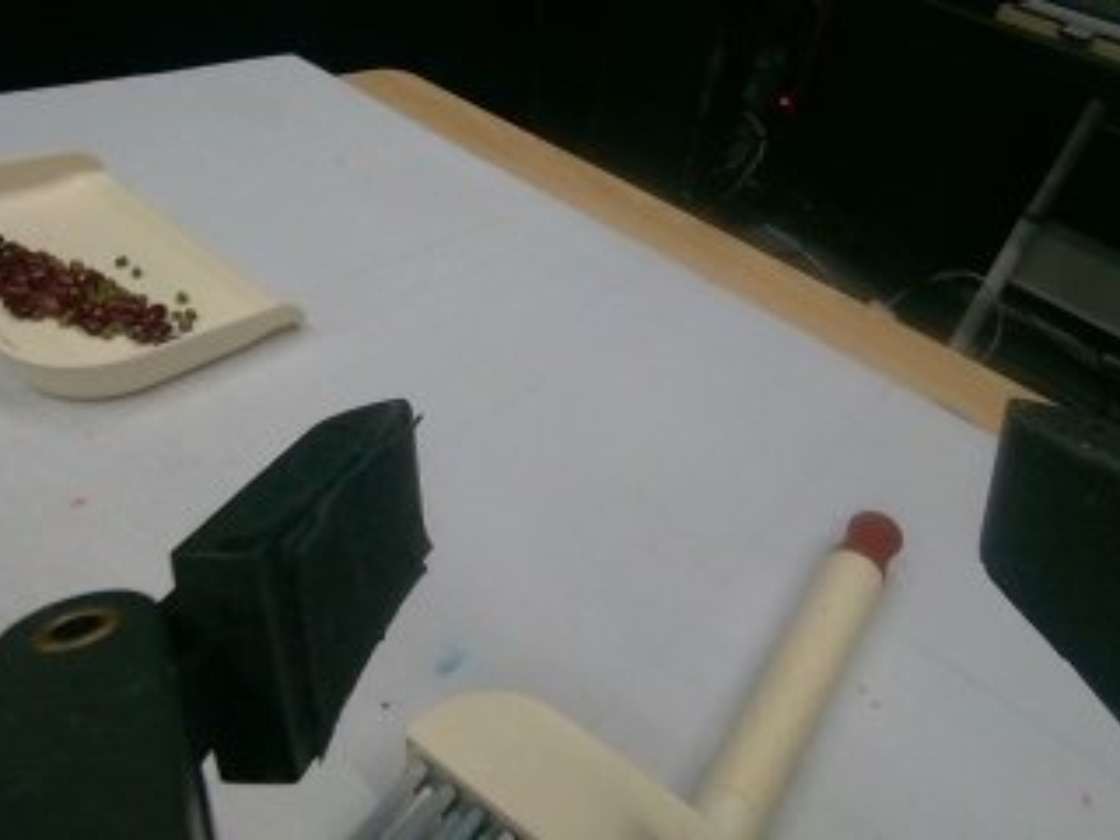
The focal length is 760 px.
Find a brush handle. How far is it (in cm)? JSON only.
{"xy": [754, 764], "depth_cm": 21.4}
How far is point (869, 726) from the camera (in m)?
0.25
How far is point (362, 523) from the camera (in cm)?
8.1
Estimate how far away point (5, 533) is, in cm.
23.9
